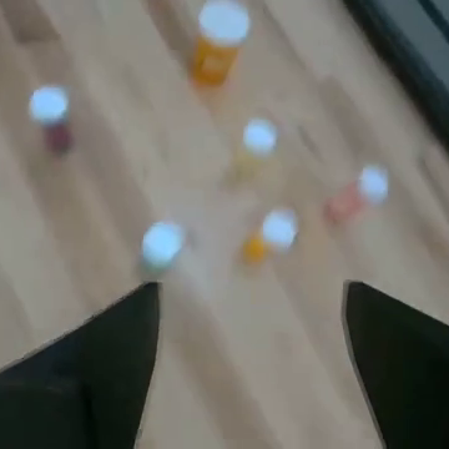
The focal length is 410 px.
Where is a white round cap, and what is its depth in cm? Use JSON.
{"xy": [223, 19], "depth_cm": 35.1}
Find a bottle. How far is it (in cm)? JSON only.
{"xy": [366, 193], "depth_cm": 33.5}
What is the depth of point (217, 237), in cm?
36.3
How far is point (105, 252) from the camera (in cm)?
33.6
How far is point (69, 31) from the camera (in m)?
0.393
